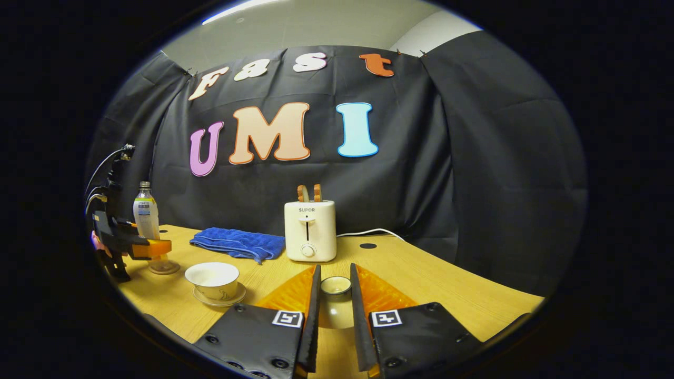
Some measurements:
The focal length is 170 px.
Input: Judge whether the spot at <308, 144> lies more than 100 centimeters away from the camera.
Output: No
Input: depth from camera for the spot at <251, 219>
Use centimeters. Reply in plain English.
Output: The z-distance from the camera to the spot at <251, 219> is 68.8 centimeters.
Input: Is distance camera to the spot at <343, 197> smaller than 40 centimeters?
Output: No
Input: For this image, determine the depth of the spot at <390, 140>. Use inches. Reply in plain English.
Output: The camera sees the spot at <390, 140> at a depth of 25.7 inches.
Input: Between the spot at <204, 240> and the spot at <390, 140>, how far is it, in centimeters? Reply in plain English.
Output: The Euclidean distance from the spot at <390, 140> to the spot at <204, 240> measures 82.5 centimeters.
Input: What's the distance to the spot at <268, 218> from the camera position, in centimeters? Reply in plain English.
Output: Along the camera's viewing axis, the spot at <268, 218> is 69.5 centimeters out.
